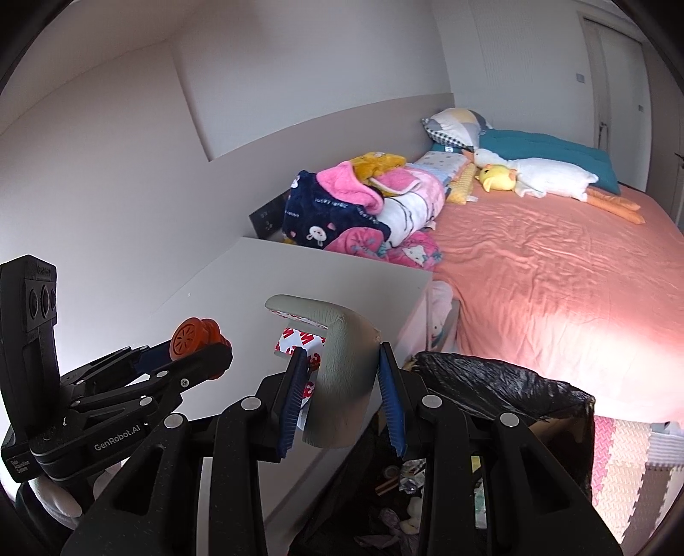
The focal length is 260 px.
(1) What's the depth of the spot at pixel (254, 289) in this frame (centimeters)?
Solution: 45.3 cm from the camera.
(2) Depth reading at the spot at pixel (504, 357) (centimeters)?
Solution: It's roughly 71.4 cm from the lens.
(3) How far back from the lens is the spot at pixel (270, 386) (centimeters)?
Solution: The spot at pixel (270, 386) sits about 8.9 cm away.
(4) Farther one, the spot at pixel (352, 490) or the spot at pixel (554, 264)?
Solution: The spot at pixel (554, 264).
